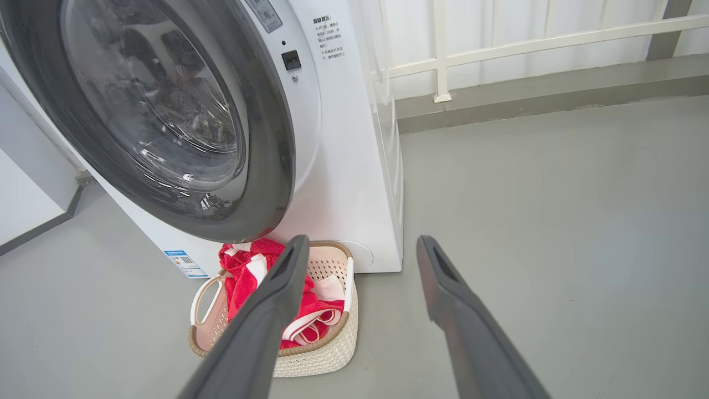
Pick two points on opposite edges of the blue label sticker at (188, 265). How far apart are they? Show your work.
Physical size ~ 10.4 cm
Opposite edges: (172, 250), (200, 277)
Apparent size = sqrt((200 - 172)**2 + (277 - 250)**2) = 39 px
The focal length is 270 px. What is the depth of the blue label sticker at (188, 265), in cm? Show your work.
Distance from the camera = focal length * physical size / apparent size = 270 * 10.4 / 39 = 72.0 cm
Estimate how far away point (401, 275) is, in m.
0.601
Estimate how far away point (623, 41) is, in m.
1.013
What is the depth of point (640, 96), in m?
0.894
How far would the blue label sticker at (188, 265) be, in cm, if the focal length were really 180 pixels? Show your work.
Distance from the camera = focal length * physical size / apparent size = 180 * 10.4 / 39 = 48.0 cm
